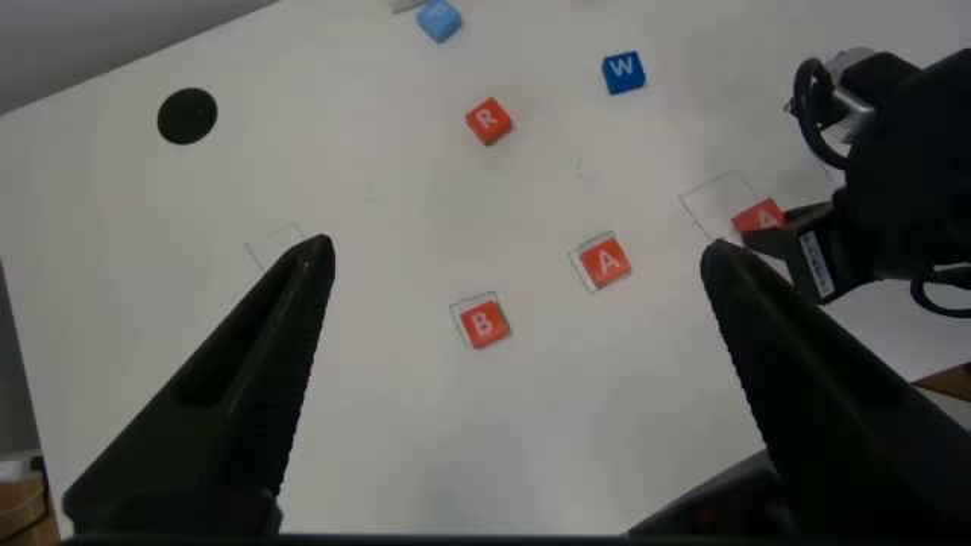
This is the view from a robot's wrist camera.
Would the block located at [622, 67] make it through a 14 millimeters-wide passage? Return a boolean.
False

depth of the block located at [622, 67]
16.9 inches

